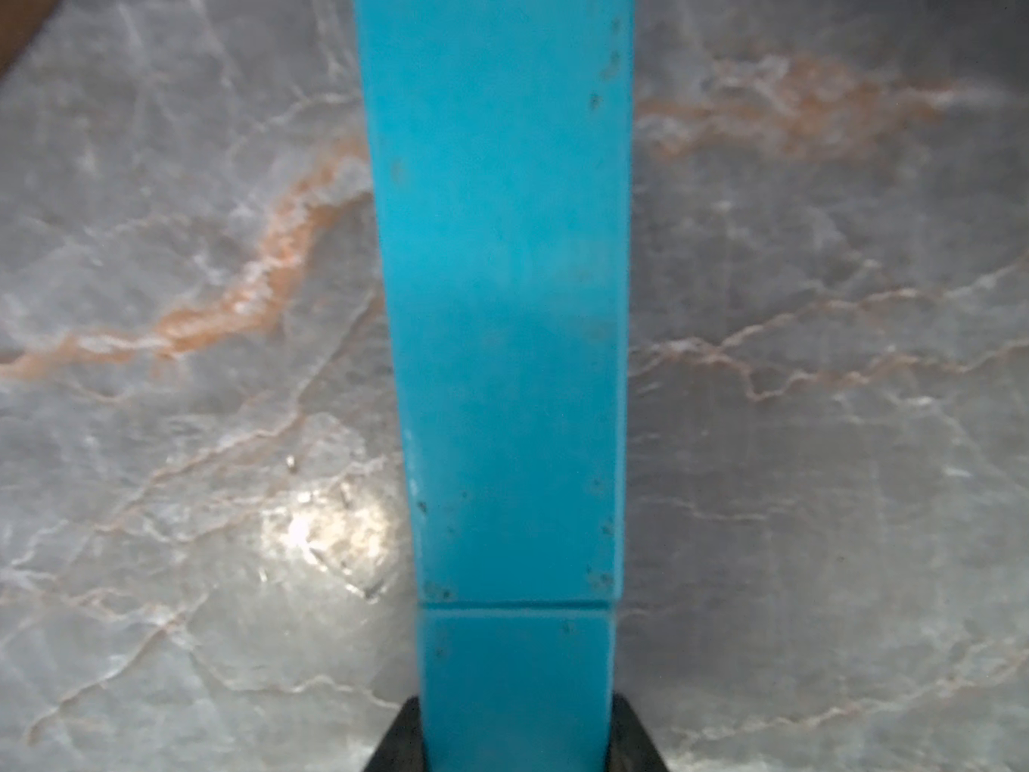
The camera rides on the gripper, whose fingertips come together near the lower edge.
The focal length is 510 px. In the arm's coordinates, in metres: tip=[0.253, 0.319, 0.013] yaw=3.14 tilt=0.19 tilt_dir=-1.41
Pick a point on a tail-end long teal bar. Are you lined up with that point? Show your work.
Tail-end long teal bar: pixel (513, 659)
Spot straight below the gripper: (512, 733)
Gap right in the picture ≈ 0.001 m
Gap up in the picture ≈ 0.024 m
Picture right, in the arm's axes = (cos(yaw), sin(yaw)) = (cos(3.14), sin(3.14)) = (-1.000, 0.002)
Picture up, in the arm's axes = (-sin(yaw), cos(yaw)) = (-0.002, -1.000)
Move = gap right × picture right + gap up × picture up = 0.001 × (-1.000, 0.002) + 0.024 × (-0.002, -1.000) = (-0.001, -0.024) m
New position = tip + move = (0.253, 0.319) + (-0.001, -0.024) = (0.252, 0.295) m
Distance to move = √((-0.001)² + (-0.024)²) = 0.024 m
Lined up (within 0.02 m)? 0.024 ≥ 0.02, so no
